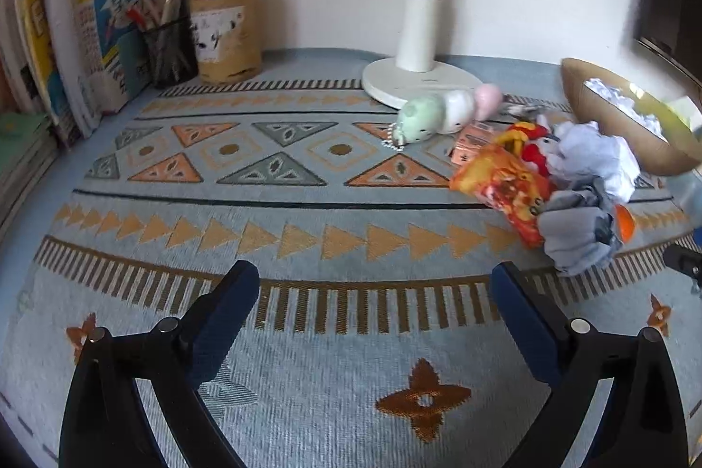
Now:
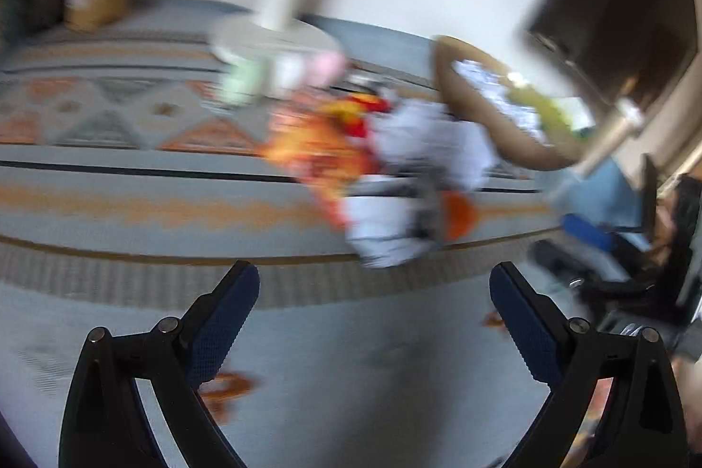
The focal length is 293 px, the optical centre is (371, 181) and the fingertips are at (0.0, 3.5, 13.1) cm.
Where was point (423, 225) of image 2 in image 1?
[607, 231]
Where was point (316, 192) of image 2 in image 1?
[506, 214]
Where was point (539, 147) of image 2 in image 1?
[672, 151]
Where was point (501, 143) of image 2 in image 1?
[640, 154]
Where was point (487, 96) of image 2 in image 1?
[621, 109]
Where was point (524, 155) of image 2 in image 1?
[660, 162]
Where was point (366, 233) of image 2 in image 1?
[561, 244]
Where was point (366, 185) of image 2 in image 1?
[559, 200]
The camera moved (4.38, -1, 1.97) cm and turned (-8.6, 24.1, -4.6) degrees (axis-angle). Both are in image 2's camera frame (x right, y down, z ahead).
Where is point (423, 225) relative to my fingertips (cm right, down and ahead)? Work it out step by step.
Same point in image 1: (607, 231)
Lens distortion: too large to triangulate
Depth ≈ 15.4 cm
Right of the camera = (x - centre x) × depth / focal length = (423 - 371) × 15.4 / 293 = 2.7 cm
Down from the camera = (y - centre y) × depth / focal length = (225 - 181) × 15.4 / 293 = 2.3 cm
Offset = (right, down, depth) - fingertips = (2.7, 2.3, 15.4) - (0.0, 3.5, 13.1) = (2.7, -1.2, 2.3) cm
If I closed now, would that point be between the fingertips? no
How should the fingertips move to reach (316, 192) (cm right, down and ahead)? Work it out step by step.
Same point in image 1: (506, 214)
Lens distortion: too large to triangulate
Depth ≈ 19.5 cm
Right of the camera = (x - centre x) × depth / focal length = (316 - 371) × 19.5 / 293 = -3.7 cm
Down from the camera = (y - centre y) × depth / focal length = (192 - 181) × 19.5 / 293 = 0.7 cm
Offset = (right, down, depth) - fingertips = (-3.7, 0.7, 19.5) - (0.0, 3.5, 13.1) = (-3.7, -2.8, 6.4) cm
If I closed now, would that point be between the fingertips? no
